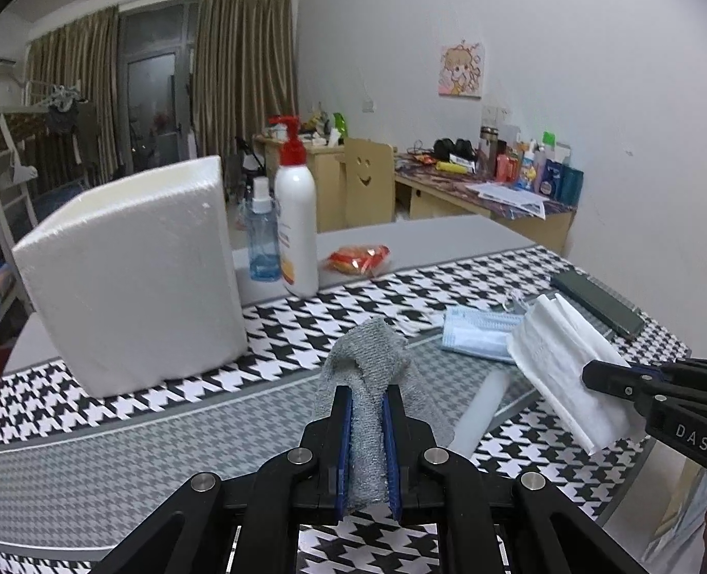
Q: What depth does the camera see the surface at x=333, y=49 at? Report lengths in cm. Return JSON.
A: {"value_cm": 222.1}
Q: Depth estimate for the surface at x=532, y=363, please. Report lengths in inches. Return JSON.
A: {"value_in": 7.7}
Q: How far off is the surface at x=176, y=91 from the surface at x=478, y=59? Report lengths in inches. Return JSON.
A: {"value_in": 124.5}
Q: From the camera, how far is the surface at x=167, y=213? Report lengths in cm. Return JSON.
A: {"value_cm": 17.2}
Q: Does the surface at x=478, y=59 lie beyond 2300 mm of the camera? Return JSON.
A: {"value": false}
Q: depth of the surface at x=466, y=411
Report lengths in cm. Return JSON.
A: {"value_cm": 21.9}
